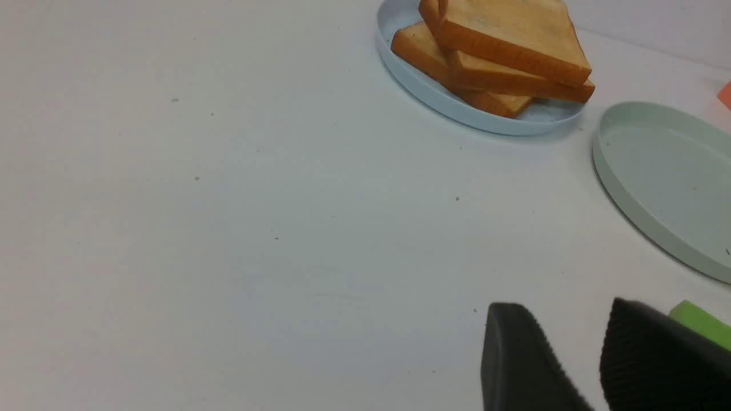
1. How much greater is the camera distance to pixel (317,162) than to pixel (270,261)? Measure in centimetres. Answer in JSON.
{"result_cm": 5.6}
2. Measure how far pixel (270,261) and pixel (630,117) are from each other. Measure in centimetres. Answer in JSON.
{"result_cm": 34.3}
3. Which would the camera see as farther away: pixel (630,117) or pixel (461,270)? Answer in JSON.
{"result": "pixel (630,117)"}
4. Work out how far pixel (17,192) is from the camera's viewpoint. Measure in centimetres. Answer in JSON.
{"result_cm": 23.1}
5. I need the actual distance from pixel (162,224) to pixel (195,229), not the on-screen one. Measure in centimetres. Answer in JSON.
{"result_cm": 1.5}
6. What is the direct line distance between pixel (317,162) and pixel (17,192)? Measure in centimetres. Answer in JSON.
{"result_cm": 14.5}
